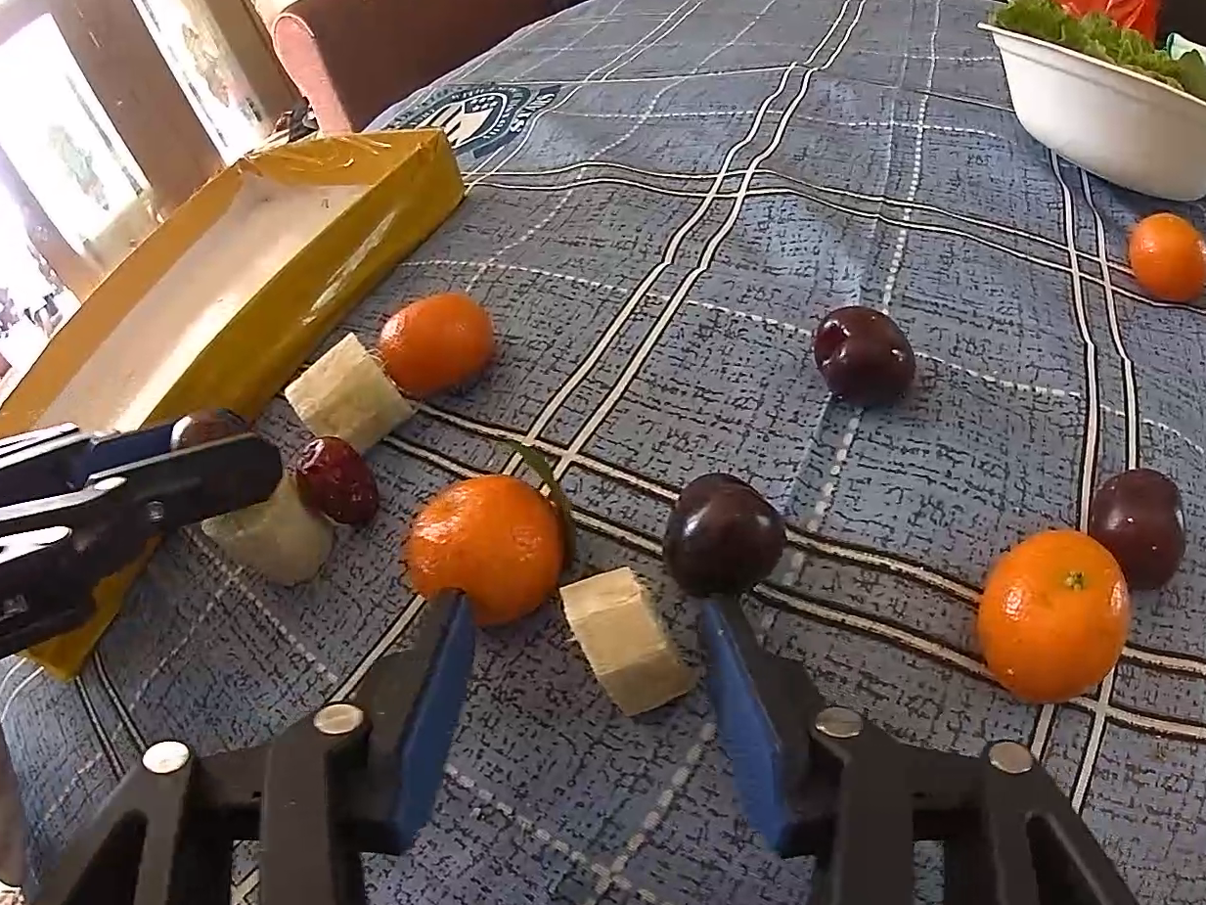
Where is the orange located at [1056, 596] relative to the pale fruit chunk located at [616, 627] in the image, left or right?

right

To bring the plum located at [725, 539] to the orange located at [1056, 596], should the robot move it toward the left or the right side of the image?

right

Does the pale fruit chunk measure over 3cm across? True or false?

false

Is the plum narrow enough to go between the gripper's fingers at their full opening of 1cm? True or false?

false

